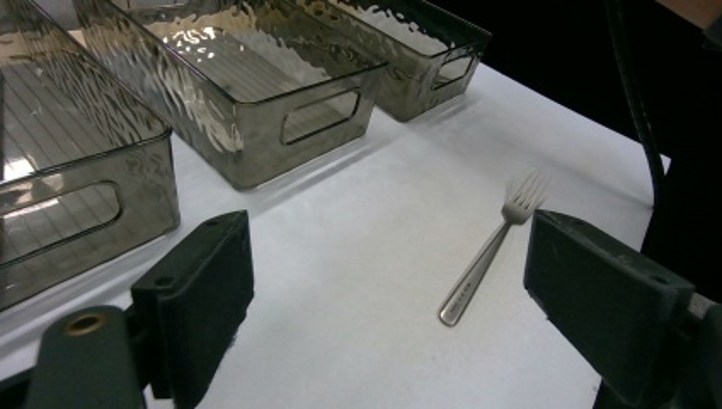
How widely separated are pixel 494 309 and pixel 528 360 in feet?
0.12

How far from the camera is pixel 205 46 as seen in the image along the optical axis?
41.6cm

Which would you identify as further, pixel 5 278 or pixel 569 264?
pixel 5 278

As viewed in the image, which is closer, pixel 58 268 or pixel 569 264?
pixel 569 264

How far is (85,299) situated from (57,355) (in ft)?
0.60

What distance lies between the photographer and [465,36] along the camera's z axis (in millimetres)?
462

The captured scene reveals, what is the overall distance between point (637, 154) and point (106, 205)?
1.968 feet

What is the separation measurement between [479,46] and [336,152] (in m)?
0.23

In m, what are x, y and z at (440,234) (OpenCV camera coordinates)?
(0.064, 0.024, 0.300)

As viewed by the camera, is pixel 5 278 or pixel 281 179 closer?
pixel 5 278

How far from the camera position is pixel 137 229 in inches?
8.46

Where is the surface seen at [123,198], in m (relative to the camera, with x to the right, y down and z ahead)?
(-0.126, -0.003, 0.195)

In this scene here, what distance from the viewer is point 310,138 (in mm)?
300

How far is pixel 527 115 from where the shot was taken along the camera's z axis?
0.49 meters

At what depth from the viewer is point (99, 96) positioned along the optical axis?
250mm

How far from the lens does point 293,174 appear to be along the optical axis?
0.31 meters

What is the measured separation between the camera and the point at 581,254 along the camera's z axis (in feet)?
0.26
